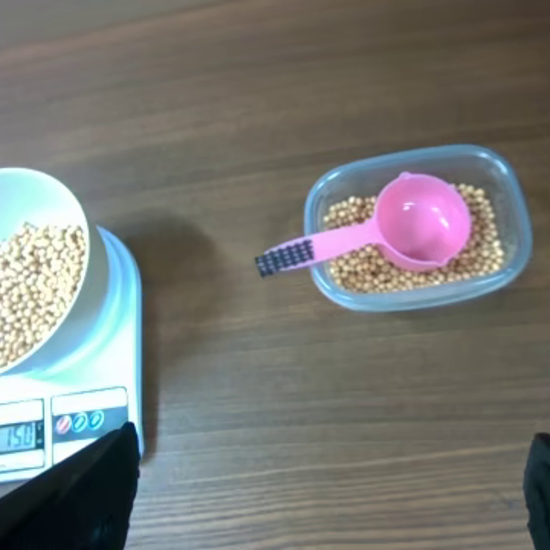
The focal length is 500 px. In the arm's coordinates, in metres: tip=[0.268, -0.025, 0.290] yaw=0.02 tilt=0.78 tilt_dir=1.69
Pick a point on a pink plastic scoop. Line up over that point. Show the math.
Pink plastic scoop: at (417, 228)
Where the gripper would land: (374, 455)
Error right in the picture ≈ 0.039 m
Error up in the picture ≈ 0.173 m
Picture right, in the arm's axes = (cos(yaw), sin(yaw)) = (cos(0.02), sin(0.02)) = (1.000, 0.020)
Picture up, in the arm's axes = (-sin(yaw), cos(yaw)) = (-0.020, 1.000)
Move = error right × picture right + error up × picture up = 0.039 × (1.000, 0.020) + 0.173 × (-0.020, 1.000) = (0.036, 0.174) m
Goal = tip + move = (0.268, -0.025) + (0.036, 0.174) = (0.304, 0.149) m
Length of the move = √(0.036² + 0.174²) = 0.178 m
Lined up already (within 0.02 m)? 0.178 ≥ 0.02, so no
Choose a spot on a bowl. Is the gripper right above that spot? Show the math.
Bowl: at (471, 165)
Where the gripper would land: (374, 455)
Error right in the picture ≈ 0.081 m
Error up in the picture ≈ 0.210 m
Picture right, in the arm's axes = (cos(yaw), sin(yaw)) = (cos(0.02), sin(0.02)) = (1.000, 0.020)
Picture up, in the arm's axes = (-sin(yaw), cos(yaw)) = (-0.020, 1.000)
Move = error right × picture right + error up × picture up = 0.081 × (1.000, 0.020) + 0.210 × (-0.020, 1.000) = (0.077, 0.212) m
Goal = tip + move = (0.268, -0.025) + (0.077, 0.212) = (0.345, 0.187) m
Length of the move = √(0.077² + 0.212²) = 0.226 m
Lined up (within 0.02 m)? 0.226 ≥ 0.02, so no
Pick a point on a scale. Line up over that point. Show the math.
Scale: at (40, 413)
Where the gripper would land: (374, 455)
Error right in the picture ≈ -0.272 m
Error up in the picture ≈ 0.030 m
Picture right, in the arm's axes = (cos(yaw), sin(yaw)) = (cos(0.02), sin(0.02)) = (1.000, 0.020)
Picture up, in the arm's axes = (-sin(yaw), cos(yaw)) = (-0.020, 1.000)
Move = error right × picture right + error up × picture up = -0.272 × (1.000, 0.020) + 0.030 × (-0.020, 1.000) = (-0.273, 0.025) m
Goal = tip + move = (0.268, -0.025) + (-0.273, 0.025) = (-0.005, 0.000) m
Length of the move = √((-0.273)² + 0.025²) = 0.274 m
Lined up already (within 0.02 m)? 0.274 ≥ 0.02, so no
